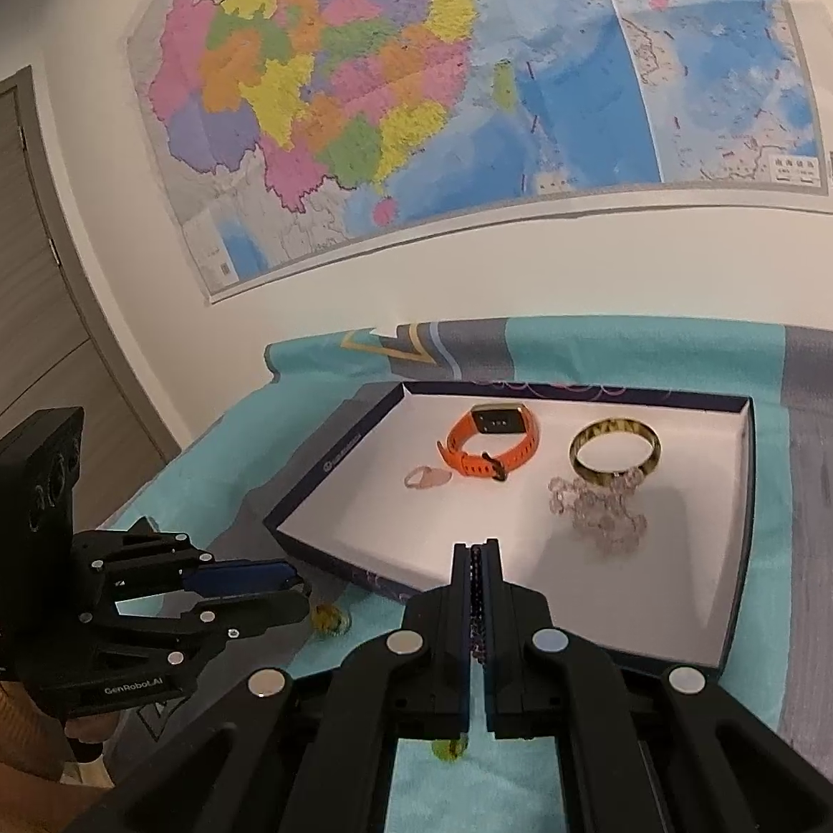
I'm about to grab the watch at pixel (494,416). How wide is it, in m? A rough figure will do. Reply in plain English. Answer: The real-world width of the watch at pixel (494,416) is close to 0.07 meters.
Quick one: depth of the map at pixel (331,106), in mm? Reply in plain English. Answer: The map at pixel (331,106) appears at a camera distance of 338 millimeters.
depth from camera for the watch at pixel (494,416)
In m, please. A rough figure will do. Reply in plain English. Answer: The watch at pixel (494,416) has a depth from the camera of 0.33 meters.
